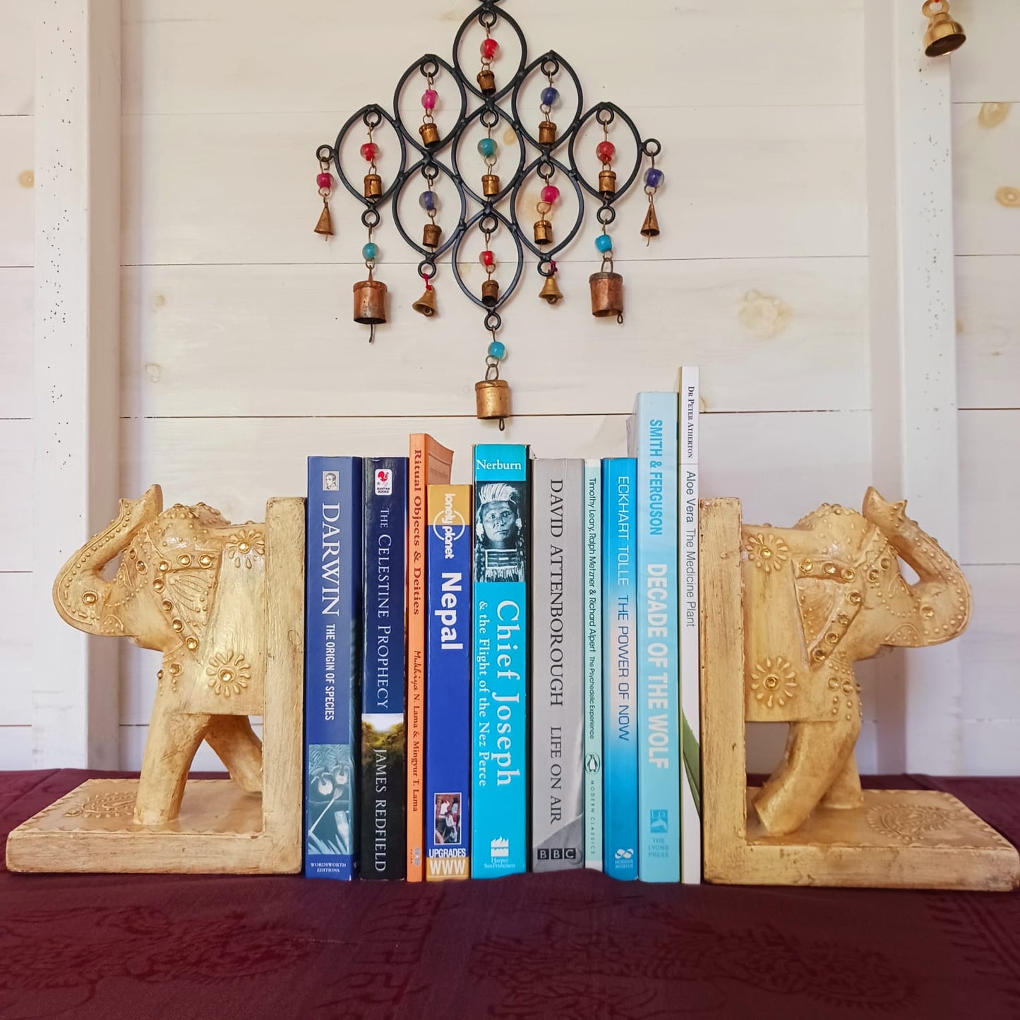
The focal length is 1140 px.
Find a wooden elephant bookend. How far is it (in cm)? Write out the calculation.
Pixel: (197, 694)
Edges: (166, 871), (215, 510)
Apparent span = √((215 − 166)² + (871 − 510)²) = 364 px
Real span ≈ 17.3 cm
Distance = focal length × real span ÷ apparent span = 1140 × 17.3 ÷ 364 = 54.2 cm
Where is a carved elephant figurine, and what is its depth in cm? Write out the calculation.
Pixel: (834, 630)
Edges: (769, 831), (876, 492)
Apparent span = √((876 − 769)² + (831 − 492)²) = 355 px
Real span ≈ 16.7 cm
Distance = focal length × real span ÷ apparent span = 1140 × 16.7 ÷ 355 = 53.6 cm
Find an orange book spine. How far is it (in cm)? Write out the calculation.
Pixel: (419, 483)
Edges: (410, 880), (422, 433)
Apparent span = √((422 − 410)² + (880 − 433)²) = 447 px
Real span ≈ 20.7 cm
Distance = focal length × real span ÷ apparent span = 1140 × 20.7 ÷ 447 = 52.8 cm
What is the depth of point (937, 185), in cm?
66.5
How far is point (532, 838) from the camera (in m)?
0.53
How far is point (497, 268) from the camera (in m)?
0.71
